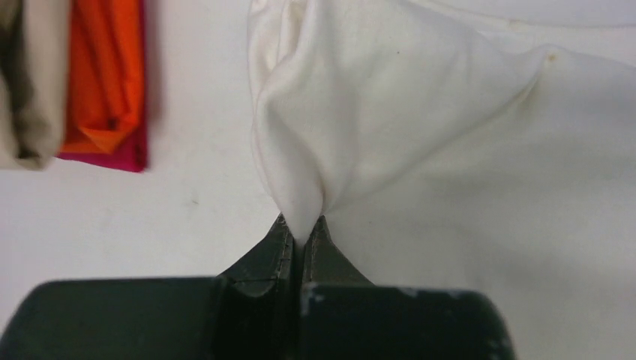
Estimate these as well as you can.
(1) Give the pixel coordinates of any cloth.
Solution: column 420, row 112
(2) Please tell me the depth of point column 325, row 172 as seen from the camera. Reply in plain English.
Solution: 17.1 centimeters from the camera.
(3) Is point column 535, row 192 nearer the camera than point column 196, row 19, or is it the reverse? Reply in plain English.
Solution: Point column 535, row 192, by the look of it.
